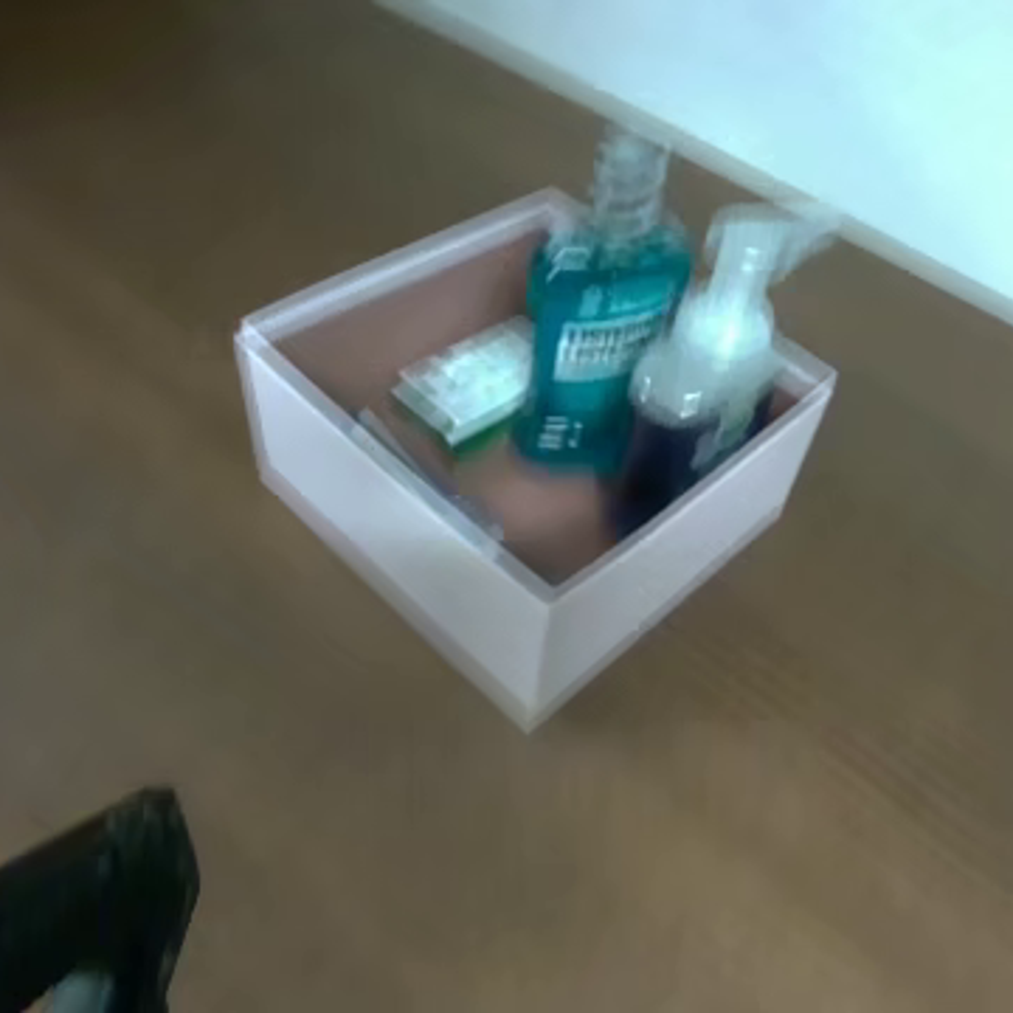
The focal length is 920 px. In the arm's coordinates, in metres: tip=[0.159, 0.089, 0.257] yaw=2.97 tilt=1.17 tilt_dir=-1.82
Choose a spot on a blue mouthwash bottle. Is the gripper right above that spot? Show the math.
Blue mouthwash bottle: pixel (617, 263)
Where the gripper would land: below the picture
Gap right in the picture ≈ 0.015 m
Gap up in the picture ≈ 0.306 m
Picture right, in the arm's axes = (cos(yaw), sin(yaw)) = (cos(2.97), sin(2.97)) = (-0.985, 0.171)
Picture up, in the arm's axes = (-sin(yaw), cos(yaw)) = (-0.171, -0.985)
Move = gap right × picture right + gap up × picture up = 0.015 × (-0.985, 0.171) + 0.306 × (-0.171, -0.985) = (-0.067, -0.299) m
Target = tip + move = (0.159, 0.089) + (-0.067, -0.299) = (0.092, -0.210) m
Distance to move = √((-0.067)² + (-0.299)²) = 0.306 m
Lined up (within 0.02 m)? 0.306 ≥ 0.02, so no
